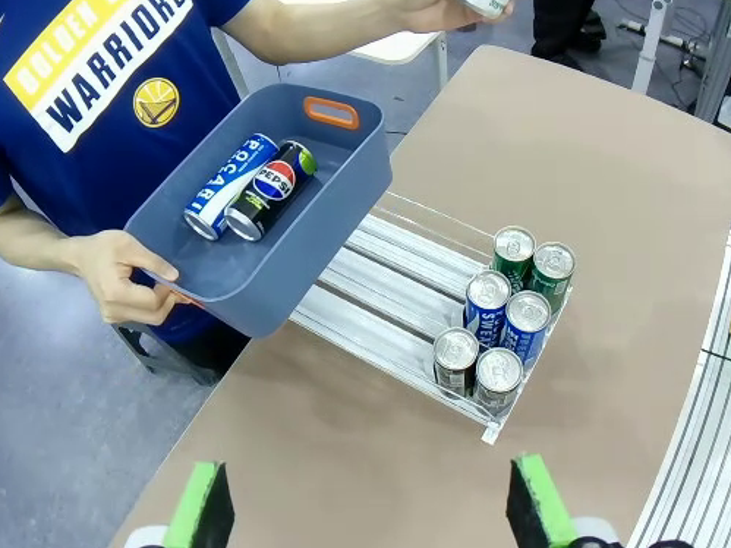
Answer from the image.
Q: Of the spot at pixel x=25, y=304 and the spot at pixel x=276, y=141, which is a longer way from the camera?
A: spot at pixel x=25, y=304
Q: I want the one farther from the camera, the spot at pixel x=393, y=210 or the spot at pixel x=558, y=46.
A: spot at pixel x=558, y=46
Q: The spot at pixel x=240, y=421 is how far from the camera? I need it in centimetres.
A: 70.4
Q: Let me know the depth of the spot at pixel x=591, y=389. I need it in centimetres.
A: 65.5
